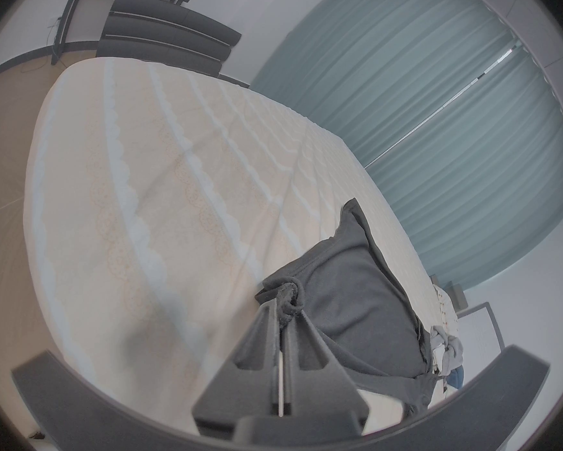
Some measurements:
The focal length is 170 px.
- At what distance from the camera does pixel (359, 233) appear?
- 0.321 m
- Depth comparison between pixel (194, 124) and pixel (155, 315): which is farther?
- pixel (194, 124)
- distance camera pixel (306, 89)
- 1.359 m
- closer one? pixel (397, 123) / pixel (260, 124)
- pixel (260, 124)
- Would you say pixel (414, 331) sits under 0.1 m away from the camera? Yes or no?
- no
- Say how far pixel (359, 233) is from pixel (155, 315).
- 0.339 m
